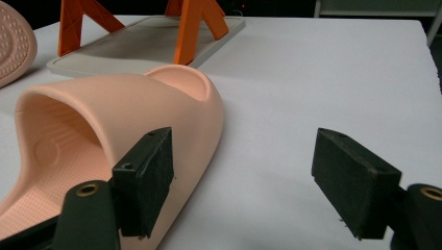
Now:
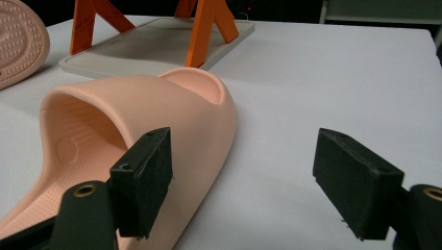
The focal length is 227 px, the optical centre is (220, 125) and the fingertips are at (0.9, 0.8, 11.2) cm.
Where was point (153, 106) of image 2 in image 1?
[132, 104]
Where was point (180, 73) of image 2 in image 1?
[167, 71]
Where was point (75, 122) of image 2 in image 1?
[55, 123]
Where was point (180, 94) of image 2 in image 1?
[164, 92]
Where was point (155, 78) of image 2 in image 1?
[139, 76]
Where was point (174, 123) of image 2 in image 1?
[157, 121]
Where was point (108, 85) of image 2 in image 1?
[86, 84]
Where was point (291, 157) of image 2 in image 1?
[280, 153]
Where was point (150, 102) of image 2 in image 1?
[129, 100]
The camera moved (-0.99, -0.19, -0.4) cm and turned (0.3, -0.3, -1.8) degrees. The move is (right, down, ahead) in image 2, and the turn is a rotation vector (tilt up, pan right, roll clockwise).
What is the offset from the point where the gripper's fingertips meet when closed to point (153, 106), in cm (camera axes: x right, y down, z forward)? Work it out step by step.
Match in image 1: (132, 104)
Lens distortion: small
Without the rotation = (132, 104) rotated by (-0.3, 0.3, 1.8) degrees = (134, 103)
Shift in x = 134 - 153 = -19 px
Pixels from centre = 134 - 220 = -86 px
Depth = (focal length * move right - pixels from centre * move ahead) / shift = (227 * (-0.99) - (-86) * (-0.4)) / (-19) = (-224.73 - 34.4) / (-19) = -259.13 / (-19) = 13.6 cm
Right of the camera = (x - centre x) * depth / focal length = (153 - 220) * 13.6 / 227 = -4.0 cm
Down from the camera = (y - centre y) * depth / focal length = (106 - 125) * 13.6 / 227 = -1.1 cm
Offset = (right, down, depth) - fingertips = (-4.0, -1.1, 13.6) - (0.9, 0.8, 11.2) = (-4.9, -1.9, 2.4) cm
Between the fingers? no
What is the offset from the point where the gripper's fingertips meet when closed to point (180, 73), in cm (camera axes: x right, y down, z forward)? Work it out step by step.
Match in image 1: (167, 71)
Lens distortion: small, but there's too little parallax to triangulate reliably
Depth by eye ≈ 22.3 cm
Right of the camera = (x - centre x) * depth / focal length = (180 - 220) * 22.3 / 227 = -3.9 cm
Down from the camera = (y - centre y) * depth / focal length = (73 - 125) * 22.3 / 227 = -5.1 cm
Offset = (right, down, depth) - fingertips = (-3.9, -5.1, 22.3) - (0.9, 0.8, 11.2) = (-4.8, -5.9, 11.1) cm
Between the fingers? no
